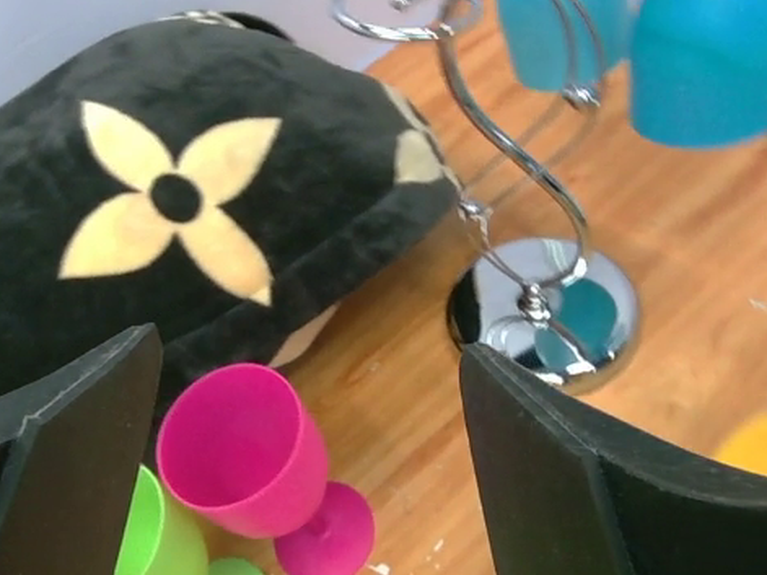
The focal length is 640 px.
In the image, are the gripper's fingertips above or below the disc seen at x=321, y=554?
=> Above
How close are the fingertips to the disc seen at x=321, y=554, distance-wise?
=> About 344 mm
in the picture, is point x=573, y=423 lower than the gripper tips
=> Yes
